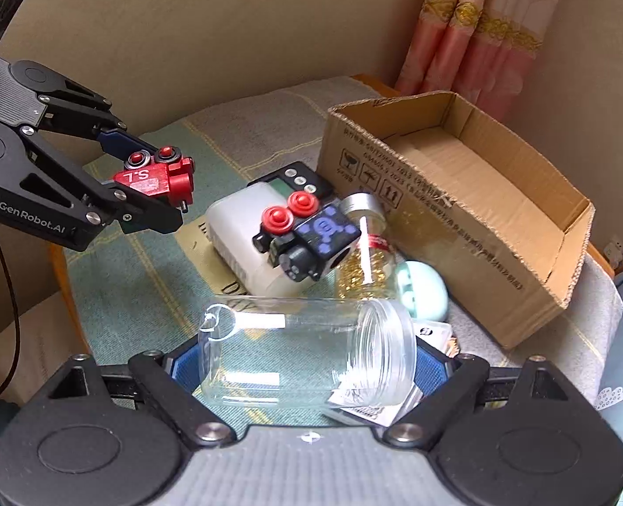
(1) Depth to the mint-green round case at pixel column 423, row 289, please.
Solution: Around 24.3 cm.
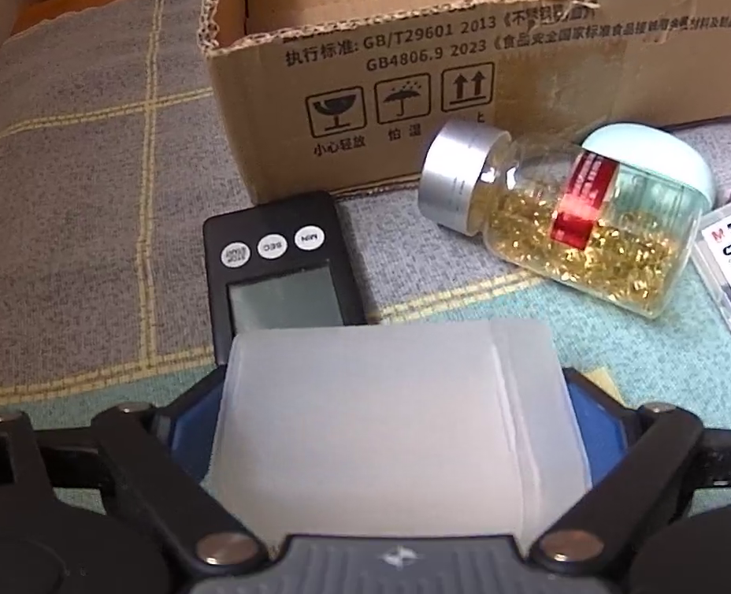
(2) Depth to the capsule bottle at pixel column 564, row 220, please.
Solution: Around 17.6 cm.
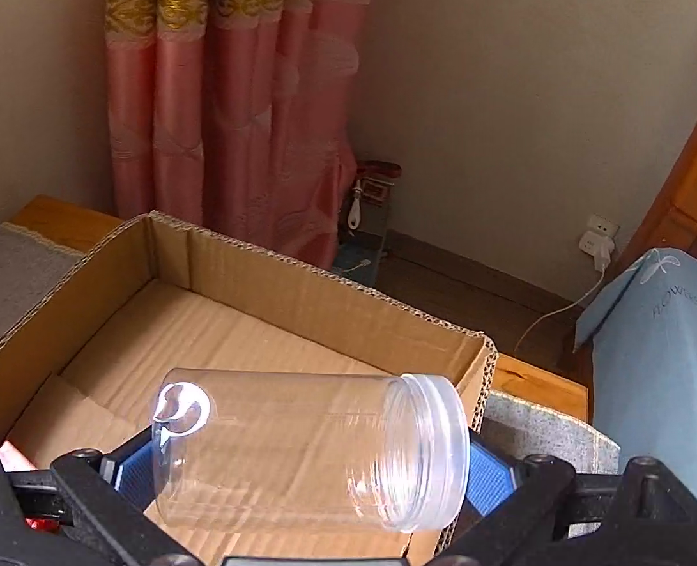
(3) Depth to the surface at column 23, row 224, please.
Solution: Around 38.4 cm.
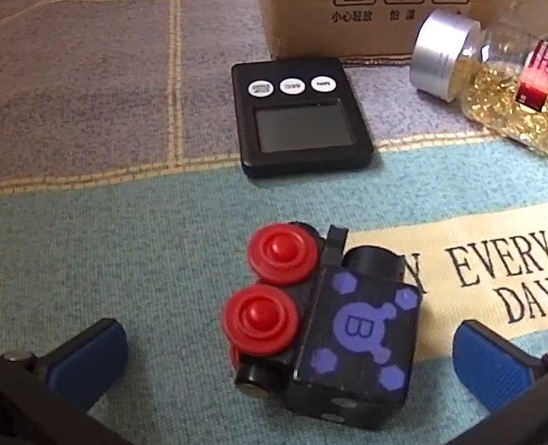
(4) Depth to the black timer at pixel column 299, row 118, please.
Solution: Around 21.0 cm.
